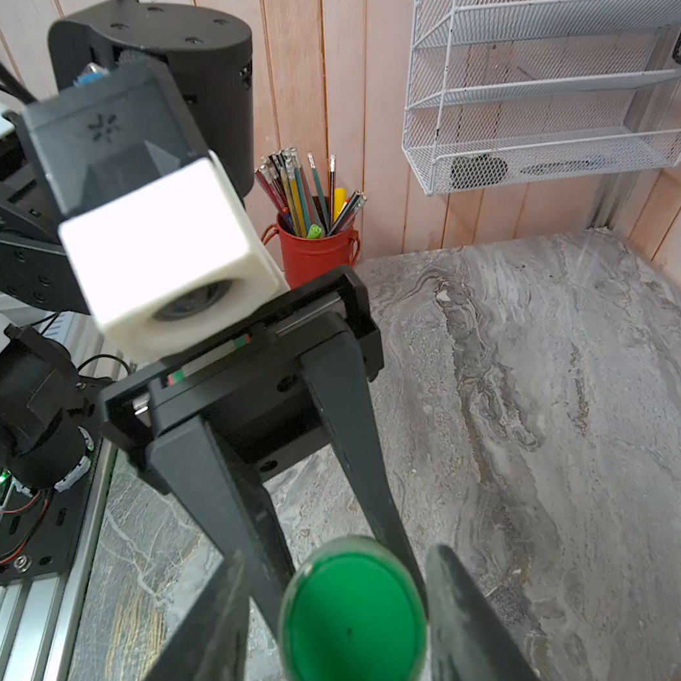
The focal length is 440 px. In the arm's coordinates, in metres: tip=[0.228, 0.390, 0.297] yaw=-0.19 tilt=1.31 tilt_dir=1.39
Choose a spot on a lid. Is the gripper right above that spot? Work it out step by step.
Lid: pixel (355, 628)
Going straight down, the gripper lands at: (345, 573)
Error right in the image: about 0.003 m
Error up in the image: about -0.009 m
Image right, in the arm's axes = (cos(yaw), sin(yaw)) = (cos(-0.19), sin(-0.19)) = (0.982, -0.189)
Image up, in the arm's axes = (-sin(yaw), cos(yaw)) = (0.189, 0.982)
Move = error right * image right + error up * image up = 0.003 * (0.982, -0.189) + (-0.009) * (0.189, 0.982) = (0.001, -0.009) m
Goal = tip + move = (0.228, 0.390) + (0.001, -0.009) = (0.229, 0.381) m
Length of the move = sqrt(0.001^2 + (-0.009)^2) = 0.009 m
Lined up (within 0.02 m)? 0.009 < 0.02, so yes
